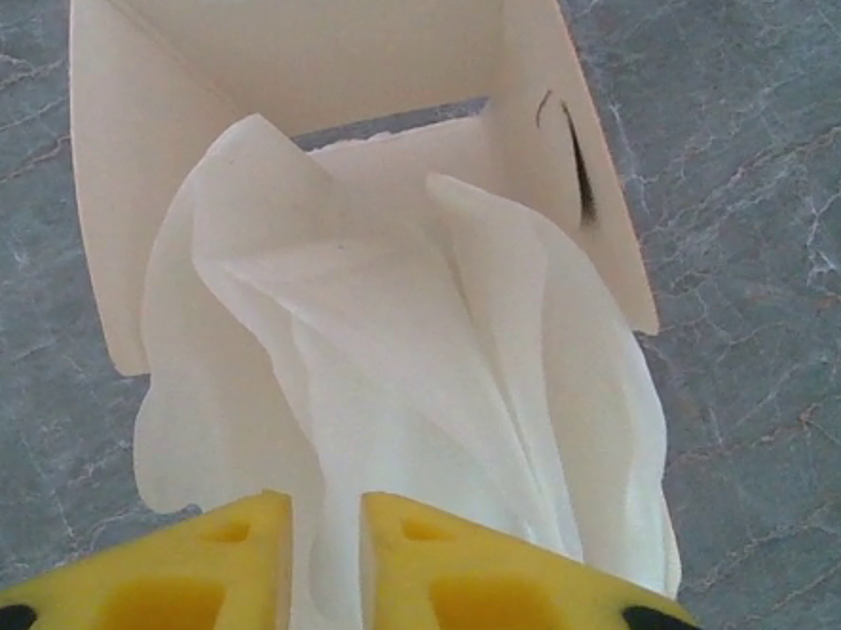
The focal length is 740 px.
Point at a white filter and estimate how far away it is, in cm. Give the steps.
Location: (439, 352)
Edges: (135, 436), (624, 315)
Size in the image = √((624 - 135)² + (436 - 315)²) = 504 px
Real size ≈ 6.4 cm
Distance from the camera = focal length × real size / size in the image = 740 × 6.4 / 504 = 9.4 cm
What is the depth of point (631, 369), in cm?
9.3
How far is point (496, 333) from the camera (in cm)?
9.5
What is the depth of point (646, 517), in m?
0.100
